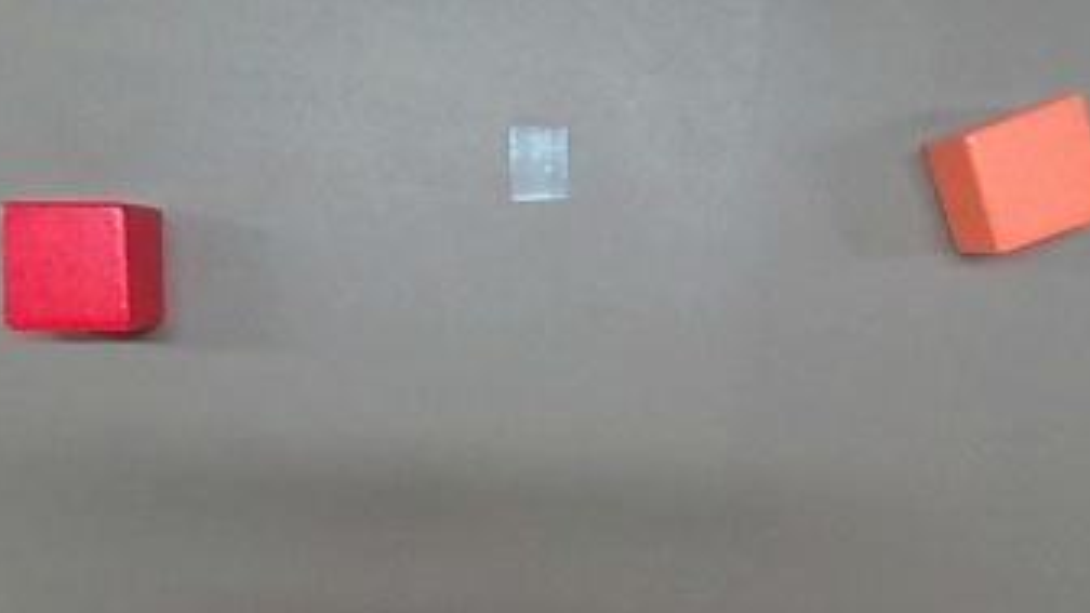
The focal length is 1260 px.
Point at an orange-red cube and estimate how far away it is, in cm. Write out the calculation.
Location: (1020, 170)
Edge pixels: (1000, 115), (1040, 242)
Span in pixels = sqrt((1040 - 1000)^2 + (242 - 115)^2) = 133 px
Real span ≈ 5.2 cm
Depth = focal length * real span / span in pixels = 1260 * 5.2 / 133 = 49.3 cm
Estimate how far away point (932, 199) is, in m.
0.54
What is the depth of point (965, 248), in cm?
52.7
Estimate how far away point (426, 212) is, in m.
0.54
